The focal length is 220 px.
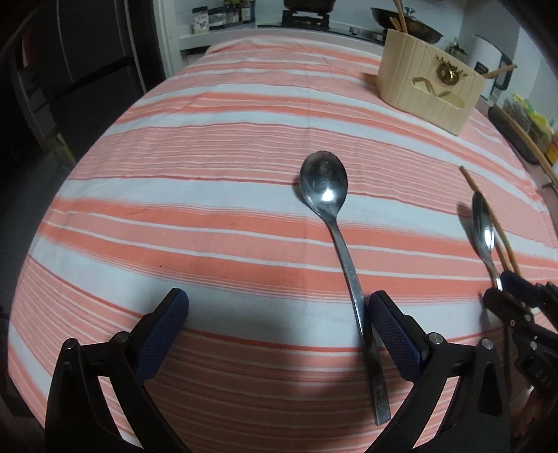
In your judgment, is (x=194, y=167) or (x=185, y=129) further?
(x=185, y=129)

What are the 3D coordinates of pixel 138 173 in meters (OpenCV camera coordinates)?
(-0.122, -0.050, 0.157)

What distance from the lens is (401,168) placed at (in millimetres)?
170

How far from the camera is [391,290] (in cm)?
11.1

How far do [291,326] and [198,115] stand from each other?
227 mm

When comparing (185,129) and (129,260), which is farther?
(185,129)

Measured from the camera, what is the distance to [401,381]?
0.269ft

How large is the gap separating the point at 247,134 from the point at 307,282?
5.61 inches

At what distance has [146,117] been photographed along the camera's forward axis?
212 mm

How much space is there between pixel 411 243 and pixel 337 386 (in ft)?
0.337

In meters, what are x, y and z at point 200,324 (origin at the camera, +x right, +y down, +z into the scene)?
(-0.040, 0.049, 0.100)

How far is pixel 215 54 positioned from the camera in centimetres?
40.4

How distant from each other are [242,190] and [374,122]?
18.0cm

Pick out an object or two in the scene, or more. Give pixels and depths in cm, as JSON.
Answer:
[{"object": "small steel spoon", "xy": [331, 215], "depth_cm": 13.3}, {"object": "table cloth", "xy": [208, 173], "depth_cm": 15.6}]

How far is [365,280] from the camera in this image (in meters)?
0.115

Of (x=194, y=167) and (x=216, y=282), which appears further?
(x=194, y=167)

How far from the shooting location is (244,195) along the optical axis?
5.70 inches

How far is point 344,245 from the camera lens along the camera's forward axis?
4.95 inches
